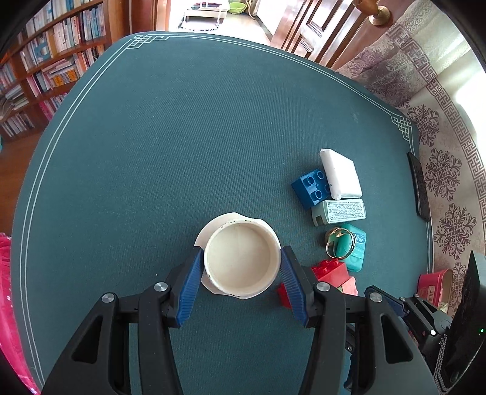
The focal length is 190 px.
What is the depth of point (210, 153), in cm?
18.0
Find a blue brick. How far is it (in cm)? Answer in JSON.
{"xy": [311, 188], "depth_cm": 17.5}
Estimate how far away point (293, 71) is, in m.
0.264
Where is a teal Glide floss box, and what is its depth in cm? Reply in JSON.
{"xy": [353, 262], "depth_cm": 16.9}
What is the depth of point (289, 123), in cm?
21.8
